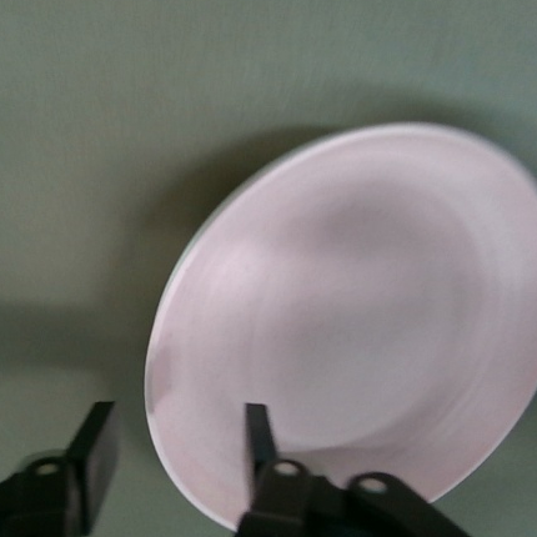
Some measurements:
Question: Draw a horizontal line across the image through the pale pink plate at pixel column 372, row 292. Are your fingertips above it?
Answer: No.

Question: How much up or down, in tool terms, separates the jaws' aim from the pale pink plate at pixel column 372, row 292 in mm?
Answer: From the hand camera's perspective, the pale pink plate at pixel column 372, row 292 is offset from the gripper centerline by 46 millimetres up.

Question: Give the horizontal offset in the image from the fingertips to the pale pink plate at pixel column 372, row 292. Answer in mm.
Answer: Lining my fingers up with the pale pink plate at pixel column 372, row 292 takes a sideways move of 83 millimetres right.

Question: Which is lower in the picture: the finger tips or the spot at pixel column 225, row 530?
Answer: The spot at pixel column 225, row 530 is lower in the picture.

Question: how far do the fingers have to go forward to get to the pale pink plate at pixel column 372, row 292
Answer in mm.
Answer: Projected onto the approach axis, the distance from the fingertips to the pale pink plate at pixel column 372, row 292 comes to 56 millimetres.

